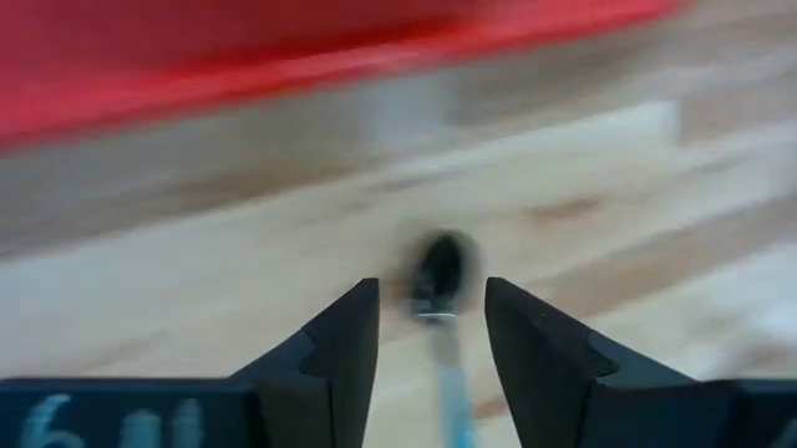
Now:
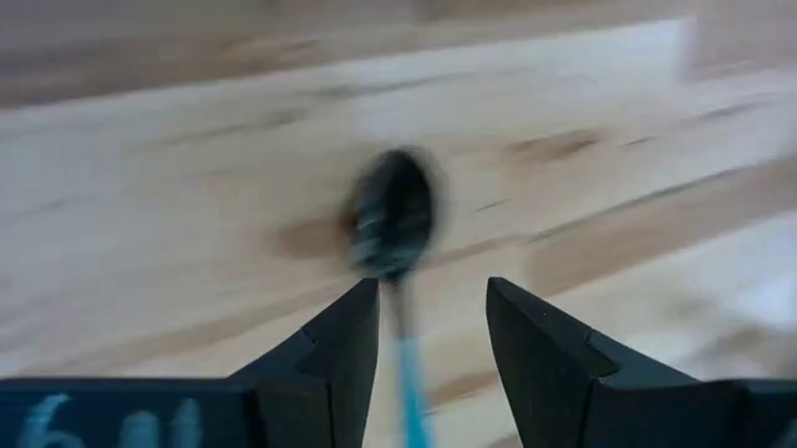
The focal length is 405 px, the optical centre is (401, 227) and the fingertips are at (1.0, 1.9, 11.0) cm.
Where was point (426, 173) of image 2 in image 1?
[462, 241]
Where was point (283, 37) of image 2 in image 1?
[353, 149]
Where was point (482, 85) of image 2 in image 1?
[502, 168]
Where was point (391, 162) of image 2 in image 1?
[435, 235]
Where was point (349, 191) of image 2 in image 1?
[403, 258]
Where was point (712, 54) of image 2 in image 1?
[700, 123]
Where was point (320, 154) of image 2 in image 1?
[380, 232]
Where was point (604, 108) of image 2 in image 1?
[603, 175]
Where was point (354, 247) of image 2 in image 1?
[411, 300]
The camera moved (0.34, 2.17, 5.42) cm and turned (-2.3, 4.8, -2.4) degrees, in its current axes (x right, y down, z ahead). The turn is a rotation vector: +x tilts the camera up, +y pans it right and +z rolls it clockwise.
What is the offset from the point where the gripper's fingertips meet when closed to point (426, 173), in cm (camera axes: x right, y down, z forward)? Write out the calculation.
Match in image 1: (462, 241)
Lens distortion: small
Corrected for the turn = (462, 241) rotated by (2.3, -4.8, 2.4) degrees = (427, 226)
Shift in y = 226 - 173 = 53 px
Pixels from centre = 226 - 227 = -1 px
Depth = (focal length × move down - pixels from centre × move ahead) / shift = (405 × 2.17 - (-1) × 5.42) / 53 = (878.85 - (-5.42)) / 53 = 884.27 / 53 = 16.7 cm
Right of the camera = (x - centre x) × depth / focal length = (426 - 401) × 16.7 / 405 = 1.0 cm
Down from the camera = (y - centre y) × depth / focal length = (173 - 227) × 16.7 / 405 = -2.2 cm
Offset = (right, down, depth) - fingertips = (1.0, -2.2, 16.7) - (1.0, 1.9, 11.0) = (0.0, -4.1, 5.7) cm
Is that point where the fingertips would close? no
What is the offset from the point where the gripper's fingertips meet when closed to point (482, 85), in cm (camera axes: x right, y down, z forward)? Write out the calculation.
Match in image 1: (502, 168)
Lens distortion: small
Corrected for the turn = (502, 168) rotated by (2.3, -4.8, 2.4) degrees = (470, 156)
Shift in y = 156 - 85 = 71 px
Pixels from centre = 156 - 227 = -71 px
Depth = (focal length × move down - pixels from centre × move ahead) / shift = (405 × 2.17 - (-71) × 5.42) / 71 = (878.85 - (-384.82)) / 71 = 1263.67 / 71 = 17.8 cm
Right of the camera = (x - centre x) × depth / focal length = (482 - 401) × 17.8 / 405 = 3.6 cm
Down from the camera = (y - centre y) × depth / focal length = (85 - 227) × 17.8 / 405 = -6.2 cm
Offset = (right, down, depth) - fingertips = (3.6, -6.2, 17.8) - (1.0, 1.9, 11.0) = (2.6, -8.1, 6.8) cm
Is that point where the fingertips would close? no
